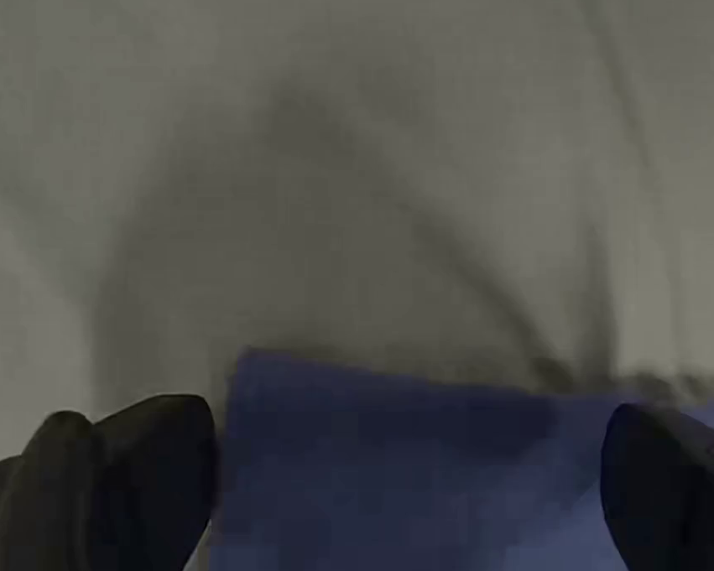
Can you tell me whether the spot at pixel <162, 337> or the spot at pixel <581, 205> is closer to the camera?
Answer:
The spot at pixel <162, 337>.
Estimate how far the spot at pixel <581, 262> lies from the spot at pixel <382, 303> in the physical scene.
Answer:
Close to 6.7 cm.
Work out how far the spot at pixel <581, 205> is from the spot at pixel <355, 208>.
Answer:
~7.7 cm
